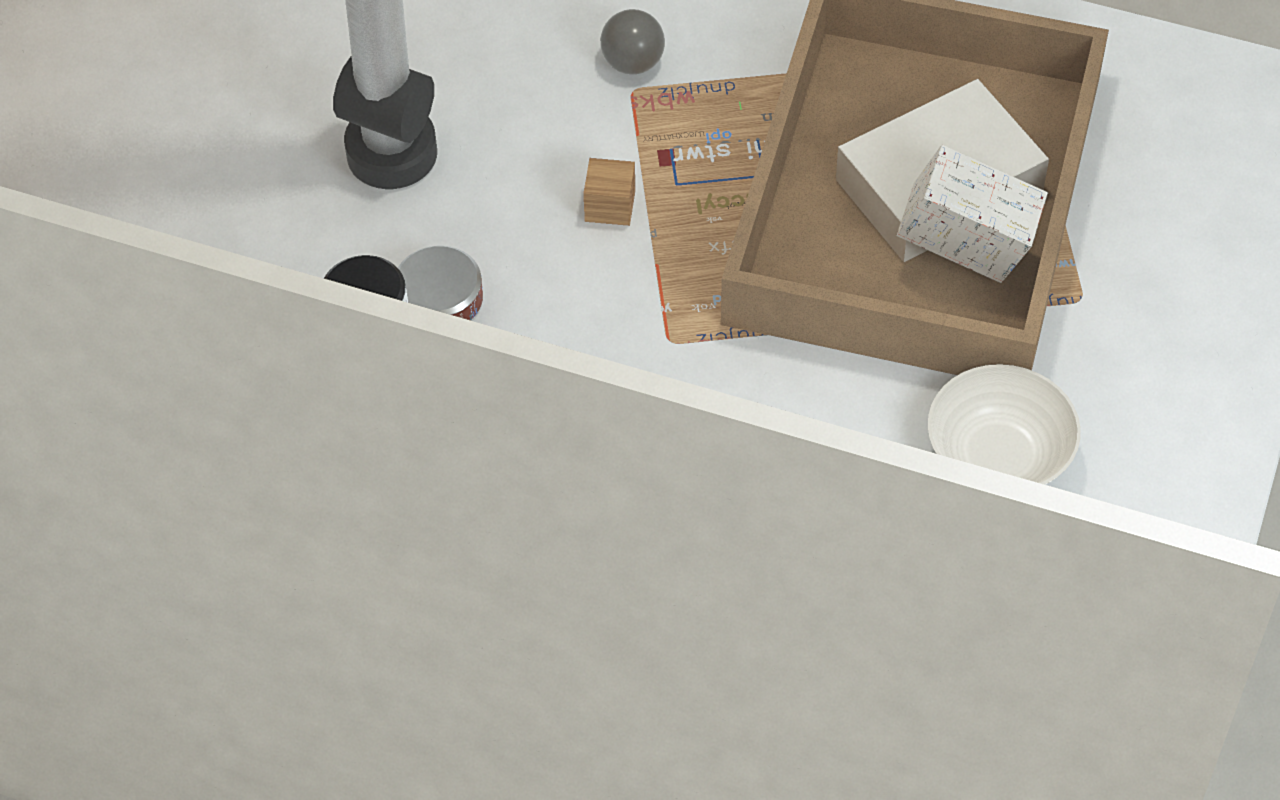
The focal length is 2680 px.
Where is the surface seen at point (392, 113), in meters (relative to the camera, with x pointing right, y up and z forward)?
(-0.240, 0.278, 2.602)

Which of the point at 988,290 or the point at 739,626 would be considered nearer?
the point at 739,626

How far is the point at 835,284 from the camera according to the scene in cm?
261.3

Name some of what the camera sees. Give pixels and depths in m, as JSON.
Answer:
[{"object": "bowl", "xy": [1006, 422], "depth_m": 2.519}, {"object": "ball", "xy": [632, 41], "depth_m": 2.718}]

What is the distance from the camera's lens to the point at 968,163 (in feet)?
8.34

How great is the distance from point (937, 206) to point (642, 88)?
0.39 metres

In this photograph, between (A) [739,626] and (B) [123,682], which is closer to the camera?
(A) [739,626]

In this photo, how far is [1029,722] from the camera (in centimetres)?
225.6

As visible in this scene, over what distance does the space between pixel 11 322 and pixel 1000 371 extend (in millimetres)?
902

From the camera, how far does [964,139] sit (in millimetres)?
2643

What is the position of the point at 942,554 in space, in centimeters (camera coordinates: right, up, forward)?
(23.5, -12.0, 208.8)

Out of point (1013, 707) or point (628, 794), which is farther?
point (628, 794)

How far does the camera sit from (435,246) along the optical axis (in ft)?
8.55

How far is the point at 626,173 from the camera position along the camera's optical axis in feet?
8.66

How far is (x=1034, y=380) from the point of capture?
250.5 cm

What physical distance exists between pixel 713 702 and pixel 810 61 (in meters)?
0.69

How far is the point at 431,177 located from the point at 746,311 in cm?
36.8

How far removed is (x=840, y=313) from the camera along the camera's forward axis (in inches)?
99.35
